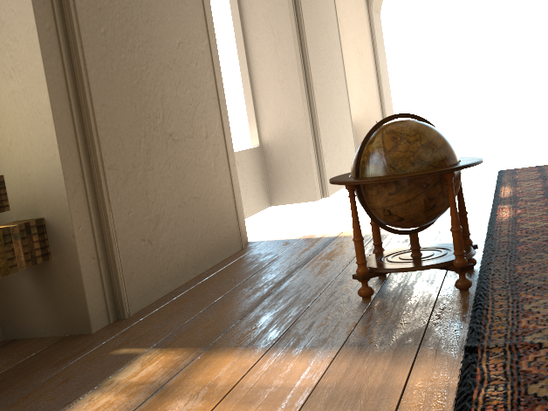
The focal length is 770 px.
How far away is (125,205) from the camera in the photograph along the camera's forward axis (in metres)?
7.16

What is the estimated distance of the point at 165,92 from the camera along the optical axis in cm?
824

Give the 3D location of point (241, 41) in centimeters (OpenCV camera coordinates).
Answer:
(-59, -295, 1390)

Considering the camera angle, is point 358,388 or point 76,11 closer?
point 358,388

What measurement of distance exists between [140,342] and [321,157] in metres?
8.70

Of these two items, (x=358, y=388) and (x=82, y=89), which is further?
(x=82, y=89)

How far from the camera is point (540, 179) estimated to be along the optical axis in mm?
11995

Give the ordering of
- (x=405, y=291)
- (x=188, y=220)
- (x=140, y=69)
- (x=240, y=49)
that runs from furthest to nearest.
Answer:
(x=240, y=49), (x=188, y=220), (x=140, y=69), (x=405, y=291)

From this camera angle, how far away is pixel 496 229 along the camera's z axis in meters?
8.35

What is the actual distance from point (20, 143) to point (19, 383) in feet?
6.84

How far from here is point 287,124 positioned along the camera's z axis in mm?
13952

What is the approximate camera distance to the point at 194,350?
5574 mm

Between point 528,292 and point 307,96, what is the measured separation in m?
8.97

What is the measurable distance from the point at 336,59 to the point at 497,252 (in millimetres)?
9938

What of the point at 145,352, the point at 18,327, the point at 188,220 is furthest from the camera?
the point at 188,220

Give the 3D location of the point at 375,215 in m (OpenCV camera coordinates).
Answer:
(0.83, 0.09, 6.33)

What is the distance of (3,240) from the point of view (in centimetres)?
603

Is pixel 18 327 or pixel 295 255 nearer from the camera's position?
pixel 18 327

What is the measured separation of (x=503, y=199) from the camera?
413 inches

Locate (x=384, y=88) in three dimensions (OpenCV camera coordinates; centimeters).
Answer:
(315, -333, 2198)

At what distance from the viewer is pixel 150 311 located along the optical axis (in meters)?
7.05

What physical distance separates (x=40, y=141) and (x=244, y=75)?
7.87m

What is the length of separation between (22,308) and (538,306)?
426 cm
